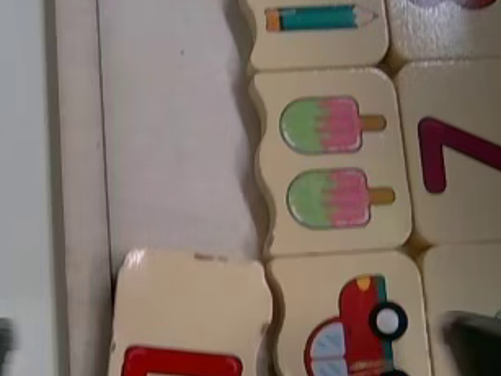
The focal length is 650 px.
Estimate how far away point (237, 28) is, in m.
0.126
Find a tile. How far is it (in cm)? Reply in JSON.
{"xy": [193, 313], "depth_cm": 11.6}
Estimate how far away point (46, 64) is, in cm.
12.6
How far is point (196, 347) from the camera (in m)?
0.115
